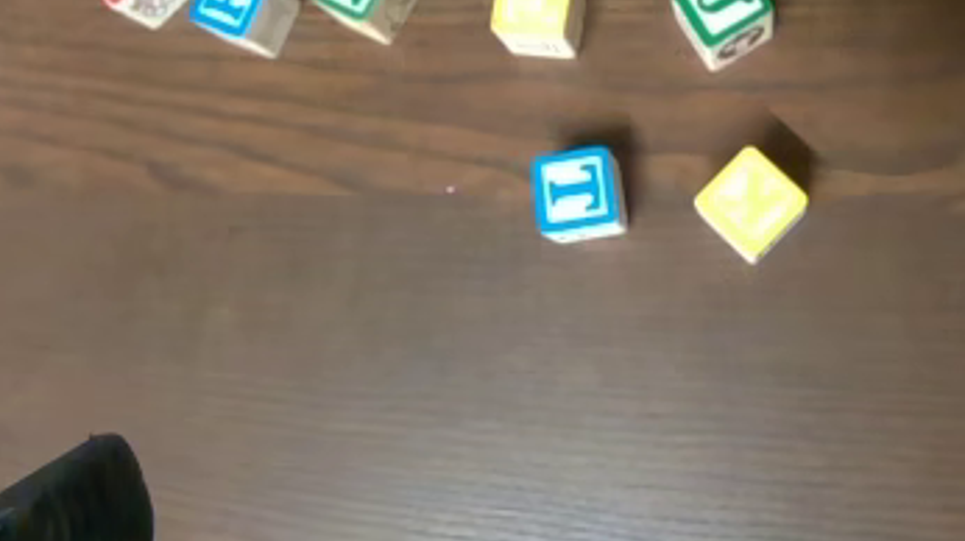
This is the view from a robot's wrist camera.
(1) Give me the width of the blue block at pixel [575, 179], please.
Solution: The blue block at pixel [575, 179] measures 0.033 metres across.
